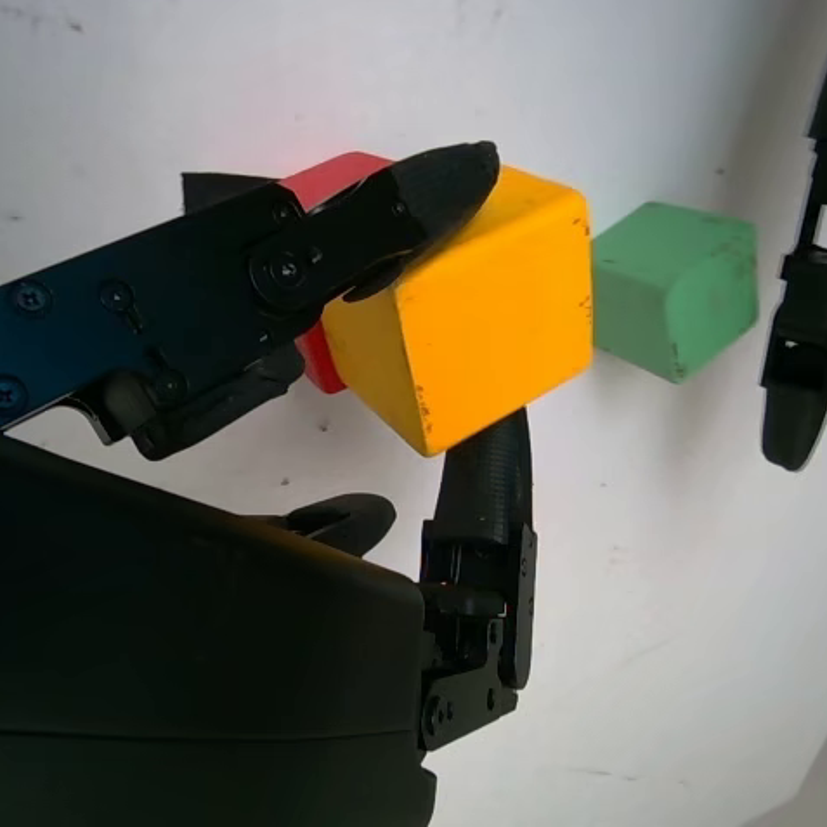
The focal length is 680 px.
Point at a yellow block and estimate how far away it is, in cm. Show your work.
Location: (463, 330)
Edges: (372, 406), (588, 230)
Size in the image = √((588 - 372)² + (406 - 230)²) = 279 px
Real size ≈ 6.3 cm
Distance from the camera = focal length · real size / size in the image = 680 · 6.3 / 279 = 15.4 cm
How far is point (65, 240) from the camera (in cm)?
18.7
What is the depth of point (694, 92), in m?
0.273
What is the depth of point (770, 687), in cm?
60.5
